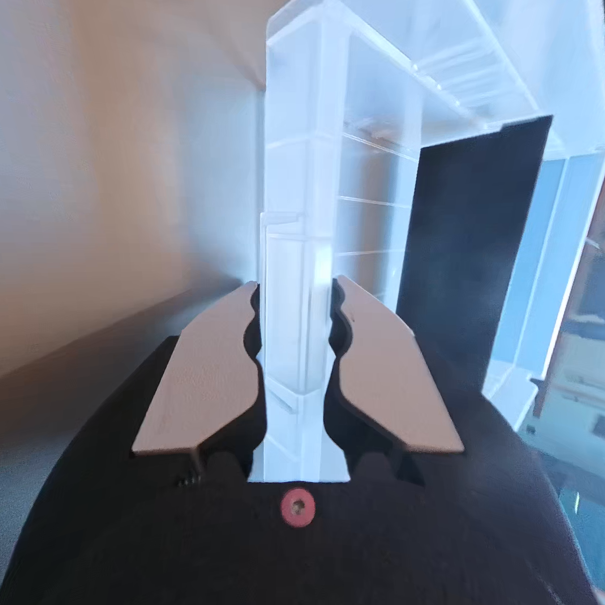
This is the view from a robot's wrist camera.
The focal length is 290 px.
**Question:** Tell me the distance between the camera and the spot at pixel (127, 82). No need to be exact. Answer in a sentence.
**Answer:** From the lens, the spot at pixel (127, 82) is about 4in away.

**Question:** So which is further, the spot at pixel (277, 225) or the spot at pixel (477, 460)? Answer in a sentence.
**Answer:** Comparing how far the spot at pixel (277, 225) and the spot at pixel (477, 460) are from the camera, the farther is the spot at pixel (277, 225).

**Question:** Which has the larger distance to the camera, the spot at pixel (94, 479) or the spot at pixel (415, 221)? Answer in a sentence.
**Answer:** Seen from the camera, of the spot at pixel (94, 479) and the spot at pixel (415, 221) the further one is the spot at pixel (415, 221).

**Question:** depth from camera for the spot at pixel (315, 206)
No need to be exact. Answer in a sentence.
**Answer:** The camera sees the spot at pixel (315, 206) at a depth of 4in.

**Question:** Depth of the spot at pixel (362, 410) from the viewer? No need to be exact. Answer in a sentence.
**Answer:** The spot at pixel (362, 410) has a depth from the camera of 3in.

